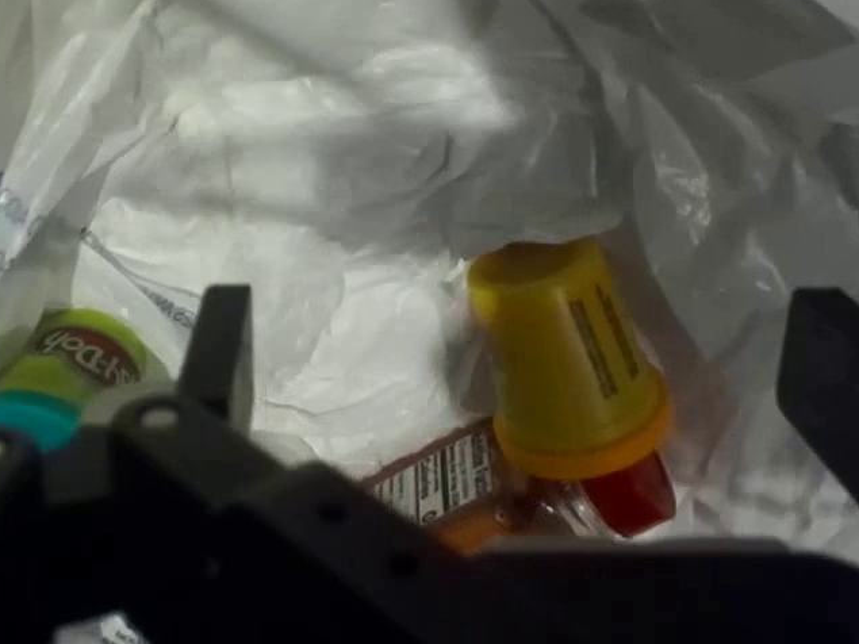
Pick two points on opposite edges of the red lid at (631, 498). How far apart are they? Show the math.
Physical size ≈ 2.3 cm
Edge pixels: (598, 511), (670, 484)
Size in the image = √((670 - 598)² + (511 - 484)²) = 77 px
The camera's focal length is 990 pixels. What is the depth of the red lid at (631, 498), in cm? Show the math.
Depth = focal length × physical size / size in the image = 990 × 2.3 / 77 = 29.6 cm
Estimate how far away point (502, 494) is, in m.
0.29
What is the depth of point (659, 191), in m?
0.25
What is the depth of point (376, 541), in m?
0.09
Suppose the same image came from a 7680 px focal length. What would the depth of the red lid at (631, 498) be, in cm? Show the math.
Depth = focal length × physical size / size in the image = 7680 × 2.3 / 77 = 229.4 cm
